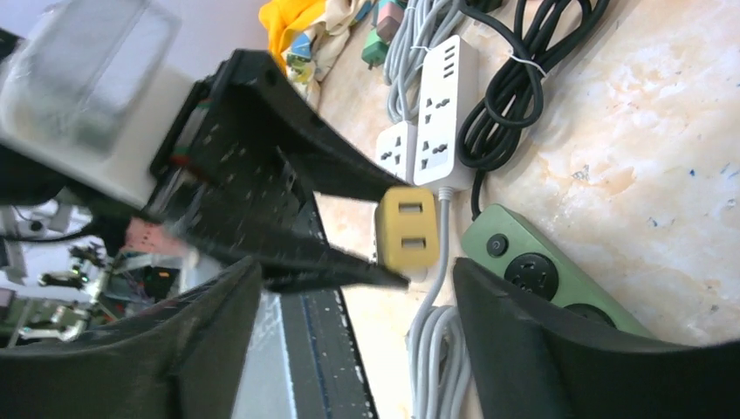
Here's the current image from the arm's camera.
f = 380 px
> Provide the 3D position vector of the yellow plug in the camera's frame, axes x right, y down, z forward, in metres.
0.018, 0.012, 0.184
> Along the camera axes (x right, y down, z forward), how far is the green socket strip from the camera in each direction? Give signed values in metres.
0.094, 0.022, 0.262
